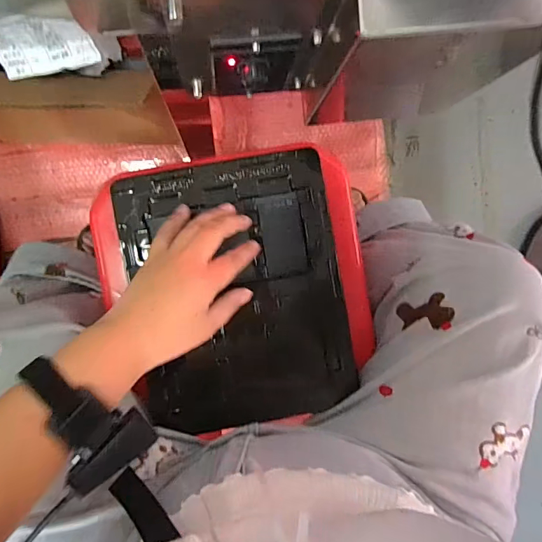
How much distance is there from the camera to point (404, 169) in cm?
104.9

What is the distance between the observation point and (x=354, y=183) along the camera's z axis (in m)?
1.03

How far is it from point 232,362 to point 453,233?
1.061ft

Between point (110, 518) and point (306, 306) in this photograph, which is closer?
point (110, 518)

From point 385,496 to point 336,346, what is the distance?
0.503ft

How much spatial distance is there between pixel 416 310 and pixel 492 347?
79mm

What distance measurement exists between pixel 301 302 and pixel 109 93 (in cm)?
51.8

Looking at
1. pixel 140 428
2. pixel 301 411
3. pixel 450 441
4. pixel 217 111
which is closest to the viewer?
pixel 140 428

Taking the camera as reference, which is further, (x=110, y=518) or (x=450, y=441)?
(x=450, y=441)

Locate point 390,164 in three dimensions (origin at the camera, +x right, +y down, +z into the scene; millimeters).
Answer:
(275, -247, 1021)

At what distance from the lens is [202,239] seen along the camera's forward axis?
0.35m

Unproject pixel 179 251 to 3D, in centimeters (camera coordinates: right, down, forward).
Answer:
(-7.3, -1.6, 34.3)

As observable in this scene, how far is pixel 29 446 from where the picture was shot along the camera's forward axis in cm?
27.1

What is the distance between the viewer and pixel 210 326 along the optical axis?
0.35 meters

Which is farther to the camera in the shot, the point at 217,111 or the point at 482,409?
the point at 217,111

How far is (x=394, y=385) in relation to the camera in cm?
45.1

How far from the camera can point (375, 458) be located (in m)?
0.41

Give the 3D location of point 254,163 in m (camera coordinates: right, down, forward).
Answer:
(-0.017, -0.112, 0.452)

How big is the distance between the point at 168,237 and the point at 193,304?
0.218ft

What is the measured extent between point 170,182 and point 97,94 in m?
0.38

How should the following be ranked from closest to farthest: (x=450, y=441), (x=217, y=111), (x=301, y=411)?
1. (x=450, y=441)
2. (x=301, y=411)
3. (x=217, y=111)

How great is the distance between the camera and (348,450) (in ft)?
1.33

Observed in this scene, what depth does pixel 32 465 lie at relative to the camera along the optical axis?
274 millimetres
